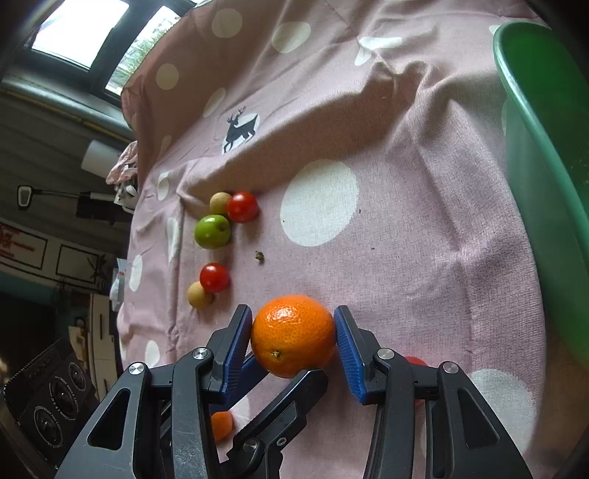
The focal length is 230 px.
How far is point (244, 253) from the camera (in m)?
0.199
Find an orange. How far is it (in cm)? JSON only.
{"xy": [293, 330], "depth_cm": 9.9}
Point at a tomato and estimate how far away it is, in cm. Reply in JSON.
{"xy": [242, 206], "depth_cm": 18.8}
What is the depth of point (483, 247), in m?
0.076
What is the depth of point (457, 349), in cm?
8.2
